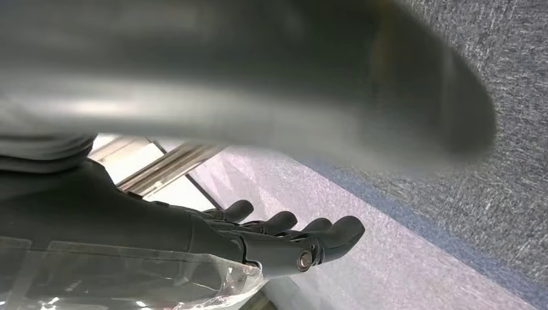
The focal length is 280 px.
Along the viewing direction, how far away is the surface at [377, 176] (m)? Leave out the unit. 0.910
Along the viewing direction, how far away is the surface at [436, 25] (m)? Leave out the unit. 0.554
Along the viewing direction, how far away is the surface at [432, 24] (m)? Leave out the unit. 0.559
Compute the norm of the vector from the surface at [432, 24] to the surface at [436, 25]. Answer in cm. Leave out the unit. 0.9
